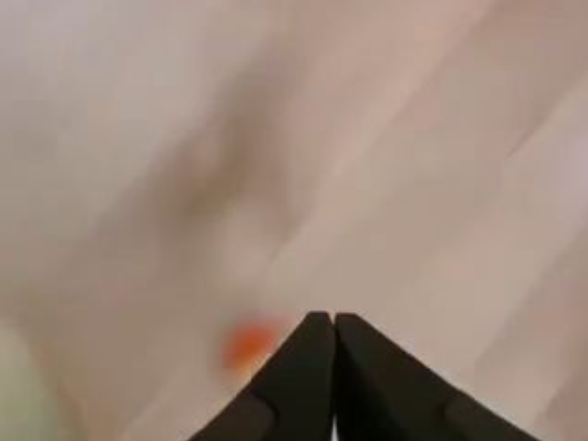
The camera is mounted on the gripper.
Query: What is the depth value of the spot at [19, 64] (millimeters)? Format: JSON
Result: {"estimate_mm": 145}
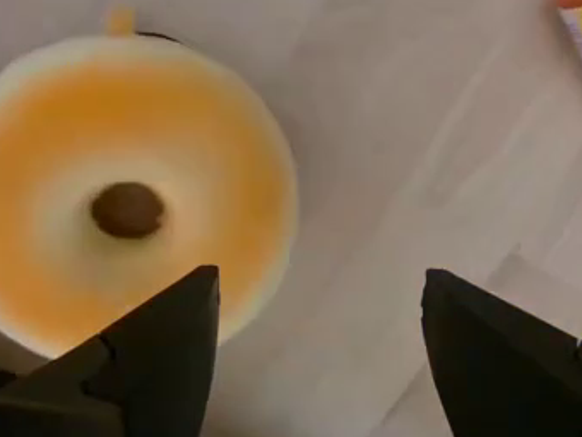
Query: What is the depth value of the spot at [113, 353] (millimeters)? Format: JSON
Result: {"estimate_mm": 68}
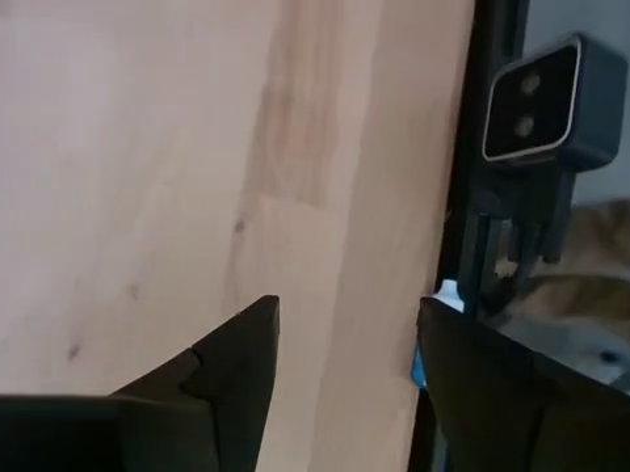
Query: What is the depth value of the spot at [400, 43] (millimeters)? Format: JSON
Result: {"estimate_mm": 211}
